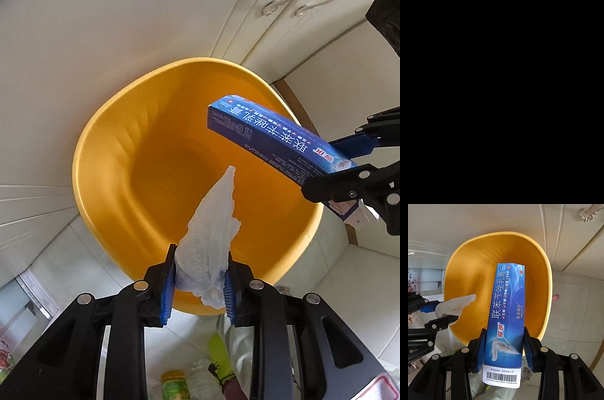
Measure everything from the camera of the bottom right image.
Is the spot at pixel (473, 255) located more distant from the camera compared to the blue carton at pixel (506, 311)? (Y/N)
Y
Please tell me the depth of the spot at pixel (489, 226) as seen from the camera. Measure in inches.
About 5.5 in from the camera.
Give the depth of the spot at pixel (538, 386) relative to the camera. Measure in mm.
Estimated at 638 mm.
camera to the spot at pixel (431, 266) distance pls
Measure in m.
It's 0.517 m away.
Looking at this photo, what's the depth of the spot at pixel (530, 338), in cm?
Maybe 9.3 cm.
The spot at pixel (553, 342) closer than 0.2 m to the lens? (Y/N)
N
